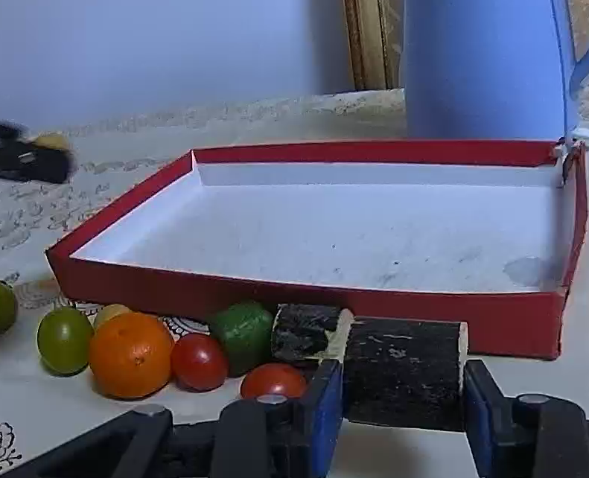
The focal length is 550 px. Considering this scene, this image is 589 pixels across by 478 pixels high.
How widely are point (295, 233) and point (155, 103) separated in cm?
98.3

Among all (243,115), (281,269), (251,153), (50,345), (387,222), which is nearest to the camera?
(50,345)

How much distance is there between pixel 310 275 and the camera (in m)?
0.324

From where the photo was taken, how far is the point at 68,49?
121.2 cm

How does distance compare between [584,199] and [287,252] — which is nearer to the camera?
[584,199]

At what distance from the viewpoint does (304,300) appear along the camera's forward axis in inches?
9.96

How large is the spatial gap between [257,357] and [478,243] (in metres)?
0.152

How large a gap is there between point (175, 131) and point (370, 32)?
1.640ft

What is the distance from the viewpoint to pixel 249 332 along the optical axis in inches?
9.86

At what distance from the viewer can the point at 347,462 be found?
19.7 centimetres

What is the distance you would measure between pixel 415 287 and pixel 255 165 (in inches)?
8.52

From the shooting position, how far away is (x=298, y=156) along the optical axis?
1.464 feet

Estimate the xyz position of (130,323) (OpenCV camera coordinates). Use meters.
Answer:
(-0.080, 0.040, 0.260)

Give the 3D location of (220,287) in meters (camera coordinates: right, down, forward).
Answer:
(-0.037, 0.024, 0.276)

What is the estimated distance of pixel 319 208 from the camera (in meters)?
0.402

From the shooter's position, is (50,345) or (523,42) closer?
(50,345)

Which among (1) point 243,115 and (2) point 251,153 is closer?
(2) point 251,153

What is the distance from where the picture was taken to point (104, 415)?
247 mm

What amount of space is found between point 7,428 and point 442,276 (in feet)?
0.811

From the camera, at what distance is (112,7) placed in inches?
45.74

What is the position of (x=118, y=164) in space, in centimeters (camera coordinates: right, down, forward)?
(-21.3, -8.6, 63.8)

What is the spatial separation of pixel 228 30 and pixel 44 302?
0.940 m

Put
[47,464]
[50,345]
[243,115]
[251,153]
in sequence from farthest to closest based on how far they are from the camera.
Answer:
[243,115] > [251,153] > [50,345] > [47,464]
